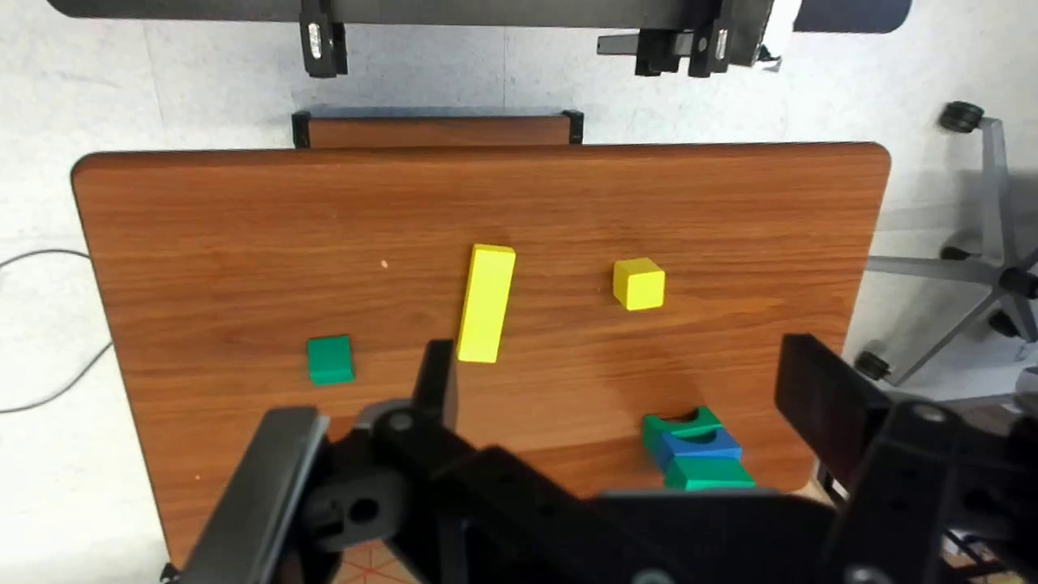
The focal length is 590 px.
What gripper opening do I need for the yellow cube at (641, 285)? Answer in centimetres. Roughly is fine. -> 4 centimetres
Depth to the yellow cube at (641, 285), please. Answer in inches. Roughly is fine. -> 17 inches
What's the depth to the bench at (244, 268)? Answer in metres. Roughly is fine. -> 0.41 metres
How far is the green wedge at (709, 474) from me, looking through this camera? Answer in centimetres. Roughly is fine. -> 45 centimetres
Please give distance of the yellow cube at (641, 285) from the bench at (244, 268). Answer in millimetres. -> 279 millimetres
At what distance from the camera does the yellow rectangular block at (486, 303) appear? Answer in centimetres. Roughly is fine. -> 44 centimetres
